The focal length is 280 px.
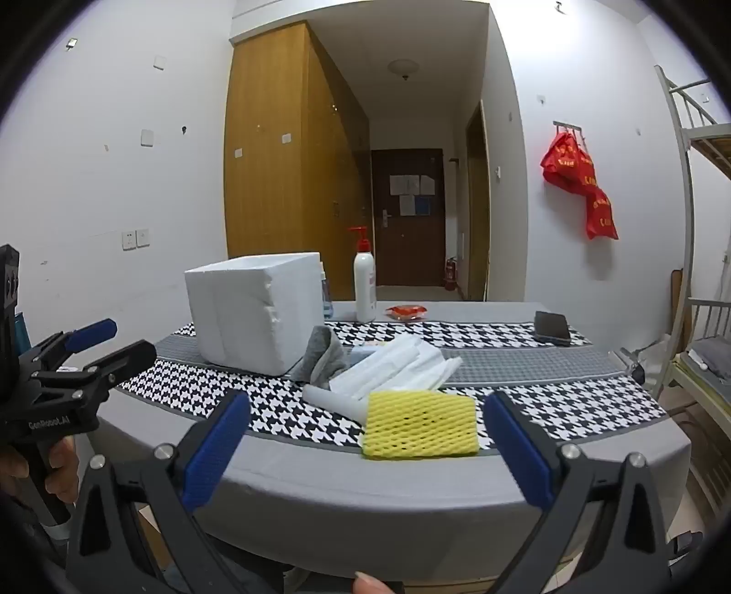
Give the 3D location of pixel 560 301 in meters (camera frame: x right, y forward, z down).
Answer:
(1.113, 1.325, -0.053)

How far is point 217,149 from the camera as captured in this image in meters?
1.438

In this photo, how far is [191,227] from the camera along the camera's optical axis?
53.03 inches

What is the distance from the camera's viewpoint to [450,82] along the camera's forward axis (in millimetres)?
2182

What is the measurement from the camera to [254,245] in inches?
66.25

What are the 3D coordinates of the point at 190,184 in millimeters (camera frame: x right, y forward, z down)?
(-1028, 1279, -738)

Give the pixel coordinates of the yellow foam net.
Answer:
[421,425]

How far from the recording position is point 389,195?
3.810 m

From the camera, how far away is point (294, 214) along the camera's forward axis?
1.575m

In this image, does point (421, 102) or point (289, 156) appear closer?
point (289, 156)

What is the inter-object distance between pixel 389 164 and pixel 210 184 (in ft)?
9.542

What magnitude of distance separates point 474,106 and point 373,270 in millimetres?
2505

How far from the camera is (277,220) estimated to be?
5.270 ft

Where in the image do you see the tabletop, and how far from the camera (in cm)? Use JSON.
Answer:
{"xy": [411, 498], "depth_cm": 19.1}

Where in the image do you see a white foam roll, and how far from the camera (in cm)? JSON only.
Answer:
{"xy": [334, 398], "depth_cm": 31.6}

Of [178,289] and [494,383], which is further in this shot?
[178,289]

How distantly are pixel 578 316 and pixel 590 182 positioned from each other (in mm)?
789

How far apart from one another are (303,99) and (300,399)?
1.804 metres

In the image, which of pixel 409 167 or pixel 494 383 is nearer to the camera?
pixel 494 383

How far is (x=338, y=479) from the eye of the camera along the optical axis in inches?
8.48
